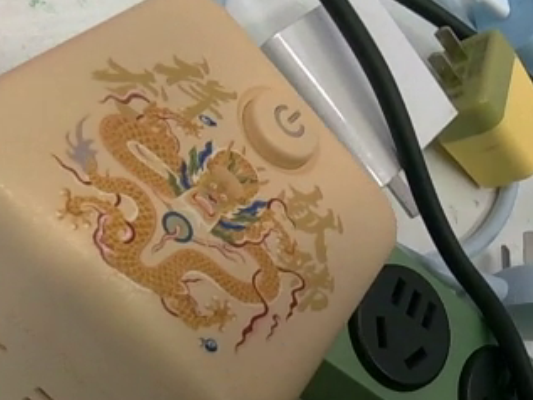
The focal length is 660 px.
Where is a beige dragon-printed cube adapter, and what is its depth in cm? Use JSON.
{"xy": [120, 254], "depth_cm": 8.3}
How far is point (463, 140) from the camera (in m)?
0.24
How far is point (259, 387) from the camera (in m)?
0.09
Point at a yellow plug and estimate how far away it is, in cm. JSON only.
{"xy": [493, 138], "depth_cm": 23.5}
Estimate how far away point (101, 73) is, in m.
0.09
